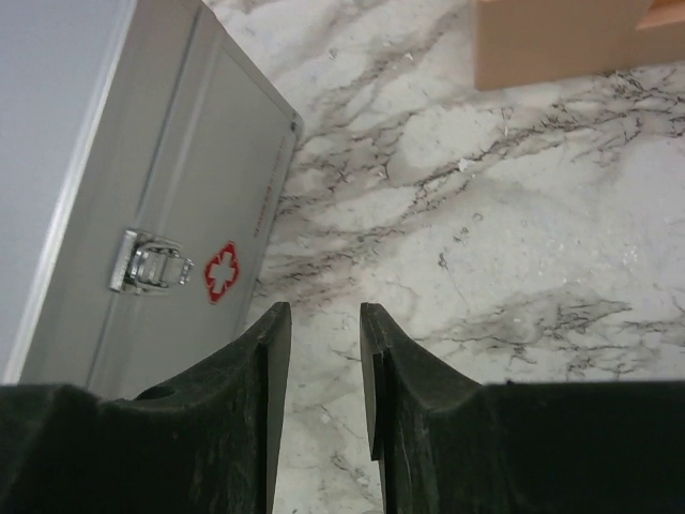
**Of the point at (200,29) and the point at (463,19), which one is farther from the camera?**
The point at (463,19)

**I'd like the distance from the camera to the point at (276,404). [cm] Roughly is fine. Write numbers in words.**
Eleven centimetres

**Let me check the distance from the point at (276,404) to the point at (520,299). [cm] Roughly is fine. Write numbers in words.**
Twenty centimetres

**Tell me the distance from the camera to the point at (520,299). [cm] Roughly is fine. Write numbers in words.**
Twenty-six centimetres

